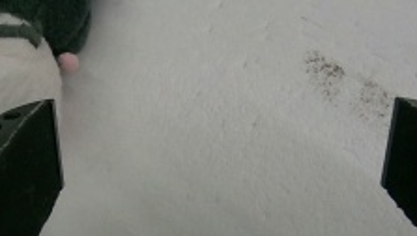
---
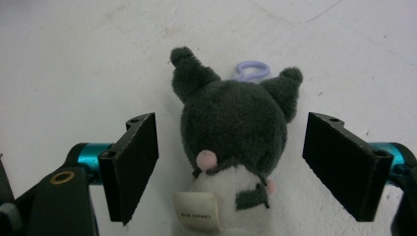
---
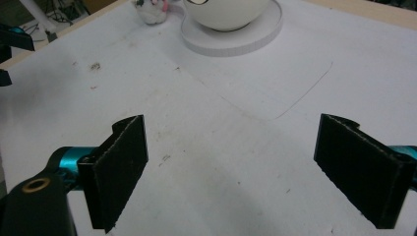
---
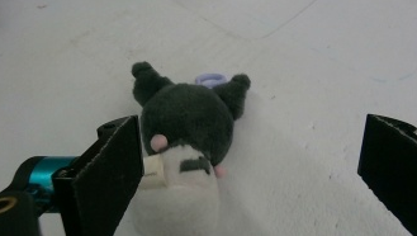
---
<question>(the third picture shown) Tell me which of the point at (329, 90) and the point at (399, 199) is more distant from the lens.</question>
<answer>The point at (329, 90), I'd say.</answer>
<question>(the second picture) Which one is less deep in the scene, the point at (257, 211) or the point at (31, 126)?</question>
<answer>the point at (257, 211)</answer>
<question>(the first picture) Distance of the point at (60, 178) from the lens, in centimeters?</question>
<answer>It's about 10.2 centimeters away.</answer>
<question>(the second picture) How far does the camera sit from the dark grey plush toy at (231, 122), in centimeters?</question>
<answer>Maybe 10.5 centimeters.</answer>
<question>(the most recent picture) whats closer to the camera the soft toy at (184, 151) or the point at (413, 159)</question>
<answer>Going with the point at (413, 159).</answer>
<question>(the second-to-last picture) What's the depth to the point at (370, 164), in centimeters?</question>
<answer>The depth is 7.1 centimeters.</answer>
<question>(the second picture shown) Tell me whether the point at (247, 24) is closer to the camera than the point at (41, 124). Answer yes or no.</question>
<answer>no</answer>
